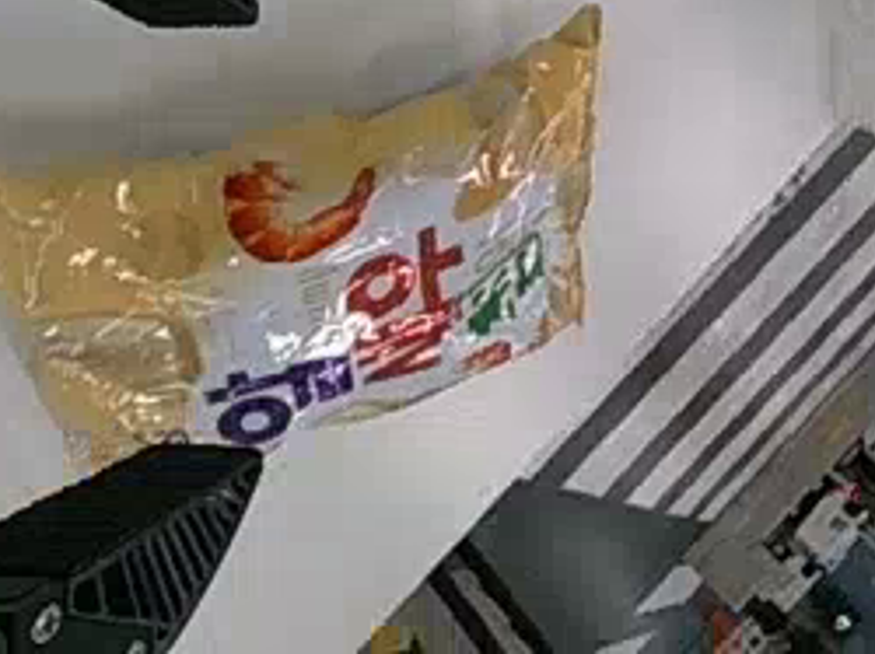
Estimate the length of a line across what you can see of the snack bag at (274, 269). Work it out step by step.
Physical size: about 22.7 cm
Endpoints: (21, 339), (588, 184)
Size in the image = sqrt((588 - 21)^2 + (339 - 184)^2) = 588 px
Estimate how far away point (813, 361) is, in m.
4.905
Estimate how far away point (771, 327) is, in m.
3.764
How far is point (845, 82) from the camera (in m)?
0.606
